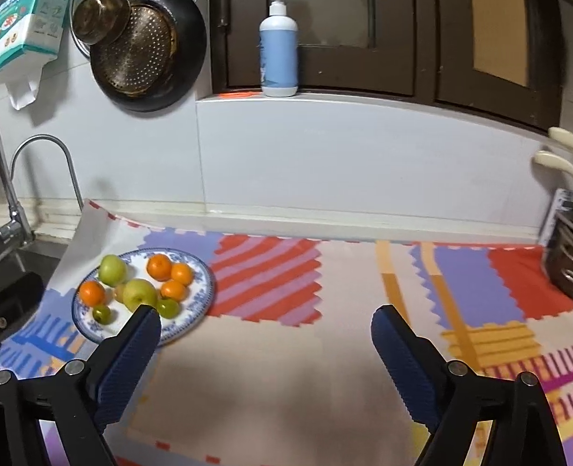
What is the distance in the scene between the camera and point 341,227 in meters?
0.494

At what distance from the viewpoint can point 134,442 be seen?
0.639 feet

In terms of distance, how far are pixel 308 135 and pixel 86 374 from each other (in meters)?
0.430

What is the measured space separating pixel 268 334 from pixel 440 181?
14.81 inches

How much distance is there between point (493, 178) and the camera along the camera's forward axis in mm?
428

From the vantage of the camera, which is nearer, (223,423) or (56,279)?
(223,423)

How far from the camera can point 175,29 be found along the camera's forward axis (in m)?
0.317

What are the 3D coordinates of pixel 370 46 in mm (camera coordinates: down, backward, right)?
(-323, -415, 153)

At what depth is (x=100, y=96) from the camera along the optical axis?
0.414 metres

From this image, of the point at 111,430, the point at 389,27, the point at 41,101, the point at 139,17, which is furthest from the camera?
the point at 41,101

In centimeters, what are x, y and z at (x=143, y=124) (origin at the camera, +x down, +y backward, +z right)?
(-19.4, -44.2, -25.3)

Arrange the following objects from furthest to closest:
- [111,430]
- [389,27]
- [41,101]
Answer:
[41,101], [389,27], [111,430]

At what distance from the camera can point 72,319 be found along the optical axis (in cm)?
31.7

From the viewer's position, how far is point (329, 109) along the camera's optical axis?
40.9cm

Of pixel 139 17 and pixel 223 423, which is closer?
pixel 223 423

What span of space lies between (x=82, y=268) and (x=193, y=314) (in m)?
0.275

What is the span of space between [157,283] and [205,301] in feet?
0.310

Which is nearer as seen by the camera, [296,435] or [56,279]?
[296,435]

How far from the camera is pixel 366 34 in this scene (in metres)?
0.407

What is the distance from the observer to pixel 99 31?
28.0cm

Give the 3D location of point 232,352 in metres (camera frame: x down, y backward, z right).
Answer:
(0.139, -0.311, -0.061)

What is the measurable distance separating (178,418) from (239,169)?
0.383m

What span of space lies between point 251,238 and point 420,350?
17.42 inches
